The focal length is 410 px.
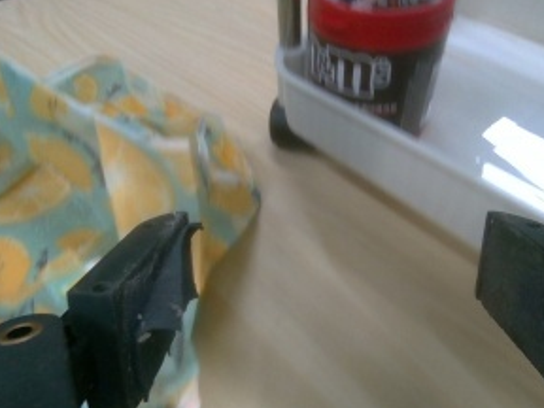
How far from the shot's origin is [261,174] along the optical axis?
0.263m

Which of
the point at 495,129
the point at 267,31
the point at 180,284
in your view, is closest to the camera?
the point at 180,284

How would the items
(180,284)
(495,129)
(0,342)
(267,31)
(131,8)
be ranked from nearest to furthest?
(0,342)
(180,284)
(495,129)
(267,31)
(131,8)

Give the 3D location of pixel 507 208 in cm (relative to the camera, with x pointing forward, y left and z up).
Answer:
(14.8, -8.8, -0.2)

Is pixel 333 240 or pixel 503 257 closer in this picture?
pixel 503 257

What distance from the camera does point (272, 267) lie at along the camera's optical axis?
0.715 feet

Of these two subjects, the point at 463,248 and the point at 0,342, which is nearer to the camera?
the point at 0,342

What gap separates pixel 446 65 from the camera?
0.931ft

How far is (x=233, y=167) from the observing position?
0.235 metres

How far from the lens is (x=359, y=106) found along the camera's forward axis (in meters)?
0.194

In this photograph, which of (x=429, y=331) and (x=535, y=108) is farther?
(x=535, y=108)

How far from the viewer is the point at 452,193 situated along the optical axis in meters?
0.165

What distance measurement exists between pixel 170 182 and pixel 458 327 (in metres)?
0.148

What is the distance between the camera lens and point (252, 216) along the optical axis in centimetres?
24.0

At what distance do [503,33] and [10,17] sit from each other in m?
0.452

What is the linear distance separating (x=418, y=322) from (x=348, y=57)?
0.128m

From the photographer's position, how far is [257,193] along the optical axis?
9.68 inches

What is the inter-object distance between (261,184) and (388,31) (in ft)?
0.398

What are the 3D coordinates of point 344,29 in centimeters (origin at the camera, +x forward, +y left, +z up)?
(17.3, -3.1, 7.4)

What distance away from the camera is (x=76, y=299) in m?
0.066

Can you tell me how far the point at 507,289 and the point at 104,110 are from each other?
0.266m

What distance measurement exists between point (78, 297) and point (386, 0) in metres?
0.154

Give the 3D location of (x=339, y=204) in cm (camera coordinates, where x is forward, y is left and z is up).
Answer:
(24.3, -4.0, -0.1)
